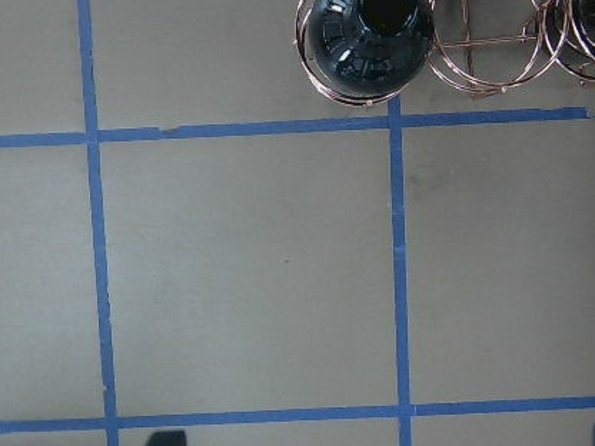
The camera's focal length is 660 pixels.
Estimate the camera's range to the spot at pixel [355, 399].
55.4 centimetres

What is the depth value of the spot at pixel [557, 410]?
54.3 centimetres

What is the direct line distance between the spot at pixel [229, 132] and the spot at pixel [557, 410]?
35.4 centimetres

For the log: distance between the spot at pixel [345, 230] and the spot at pixel [355, 399]?
14.1 centimetres

does the spot at pixel [356, 338] exceed 40 centimetres in distance from the camera
(Y/N)
Y

